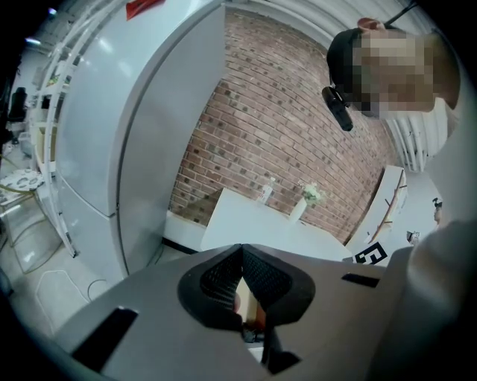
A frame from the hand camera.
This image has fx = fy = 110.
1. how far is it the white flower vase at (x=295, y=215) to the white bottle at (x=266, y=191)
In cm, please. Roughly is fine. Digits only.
30
